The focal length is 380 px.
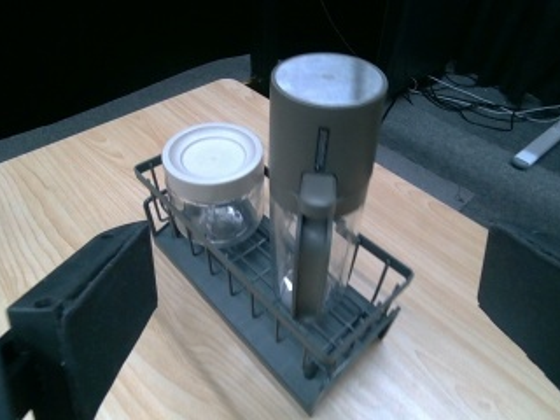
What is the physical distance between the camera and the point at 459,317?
0.35 metres

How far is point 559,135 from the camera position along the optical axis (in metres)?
1.59

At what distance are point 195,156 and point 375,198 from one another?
0.798 feet

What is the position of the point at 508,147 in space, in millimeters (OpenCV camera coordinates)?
(958, -261, 1583)

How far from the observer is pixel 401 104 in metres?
1.80

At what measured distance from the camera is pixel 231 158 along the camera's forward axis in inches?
11.81

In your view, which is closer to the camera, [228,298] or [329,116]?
[329,116]

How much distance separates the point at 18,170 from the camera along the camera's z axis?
47.2 cm

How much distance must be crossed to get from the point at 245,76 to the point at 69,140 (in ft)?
4.29

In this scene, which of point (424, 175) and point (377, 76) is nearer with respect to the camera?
point (377, 76)

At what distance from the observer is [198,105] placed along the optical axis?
0.59 m

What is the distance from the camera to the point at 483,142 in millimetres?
1605

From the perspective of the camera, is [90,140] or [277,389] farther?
[90,140]

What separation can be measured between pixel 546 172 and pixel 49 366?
1795mm

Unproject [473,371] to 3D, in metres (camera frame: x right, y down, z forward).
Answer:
(0.162, 0.136, 0.315)

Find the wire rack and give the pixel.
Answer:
(279, 336)

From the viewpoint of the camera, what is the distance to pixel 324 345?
0.30 m

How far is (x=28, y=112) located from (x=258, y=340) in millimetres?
1393

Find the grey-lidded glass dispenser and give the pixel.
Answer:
[322, 165]
